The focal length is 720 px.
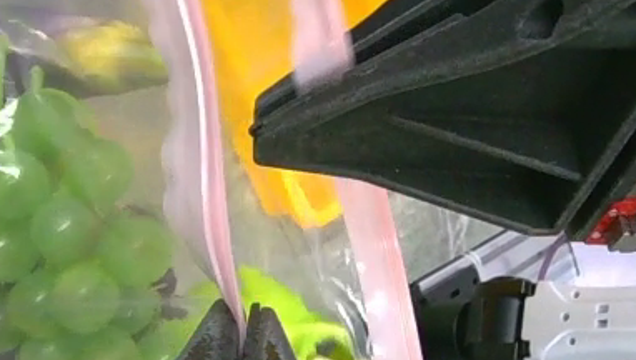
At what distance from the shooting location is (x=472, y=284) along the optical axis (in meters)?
0.74

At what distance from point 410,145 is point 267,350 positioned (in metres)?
0.08

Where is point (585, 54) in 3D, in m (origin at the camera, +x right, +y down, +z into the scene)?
(0.056, -0.026, 0.155)

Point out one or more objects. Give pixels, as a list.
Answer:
- food (25, 247)

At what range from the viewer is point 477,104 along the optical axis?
16.8cm

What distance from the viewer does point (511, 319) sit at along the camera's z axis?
571 millimetres

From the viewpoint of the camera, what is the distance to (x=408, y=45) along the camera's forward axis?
16.1cm

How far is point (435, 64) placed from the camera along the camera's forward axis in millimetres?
154

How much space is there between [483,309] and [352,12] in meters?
0.30

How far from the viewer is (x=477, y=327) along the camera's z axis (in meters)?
0.59

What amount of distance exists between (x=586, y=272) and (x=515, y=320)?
0.35 m

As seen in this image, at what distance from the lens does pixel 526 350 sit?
555mm

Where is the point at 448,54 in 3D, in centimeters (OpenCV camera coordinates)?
(2.7, -2.6, 15.3)

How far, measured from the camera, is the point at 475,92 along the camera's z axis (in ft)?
0.54
